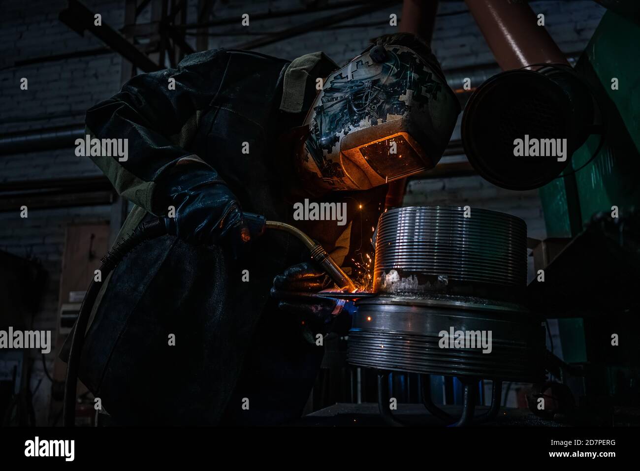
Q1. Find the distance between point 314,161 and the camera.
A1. Roughly 5 ft.

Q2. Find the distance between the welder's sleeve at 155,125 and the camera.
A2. Roughly 5 ft.

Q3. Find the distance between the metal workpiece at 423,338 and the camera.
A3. Roughly 4 ft.

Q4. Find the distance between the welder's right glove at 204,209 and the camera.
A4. Roughly 4 ft.

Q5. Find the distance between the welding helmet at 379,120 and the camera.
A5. Roughly 5 ft.

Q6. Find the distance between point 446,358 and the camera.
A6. Roughly 4 ft.

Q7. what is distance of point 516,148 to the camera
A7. I'd say 5 ft.

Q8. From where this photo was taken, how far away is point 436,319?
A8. About 4 ft.

